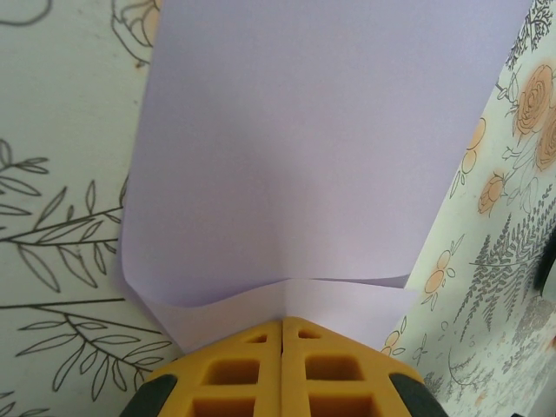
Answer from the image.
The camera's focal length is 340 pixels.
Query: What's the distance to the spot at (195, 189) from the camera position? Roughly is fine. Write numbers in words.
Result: sixty-four millimetres
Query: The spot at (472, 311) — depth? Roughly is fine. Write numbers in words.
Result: one hundred eighty-four millimetres
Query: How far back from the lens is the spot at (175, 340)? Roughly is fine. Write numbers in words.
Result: seventy-four millimetres
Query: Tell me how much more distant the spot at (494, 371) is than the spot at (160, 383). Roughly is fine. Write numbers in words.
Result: two hundred ten millimetres
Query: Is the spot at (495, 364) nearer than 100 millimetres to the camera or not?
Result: no
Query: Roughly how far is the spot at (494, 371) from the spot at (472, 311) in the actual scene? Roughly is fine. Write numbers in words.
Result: one hundred thirty-three millimetres
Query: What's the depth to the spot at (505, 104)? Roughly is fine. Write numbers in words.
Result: one hundred twenty-two millimetres
